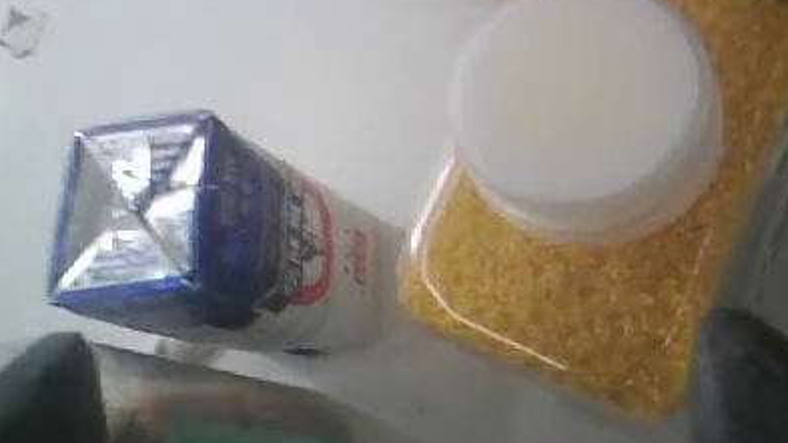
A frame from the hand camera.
range to the bottle located at (x=616, y=179) from gripper tips	2.1 in.
the small pale scrap located at (x=25, y=27) offset from the fingertips along pointing direction	11.7 in.
the small pale scrap located at (x=25, y=27) left-right relation to gripper	Left.
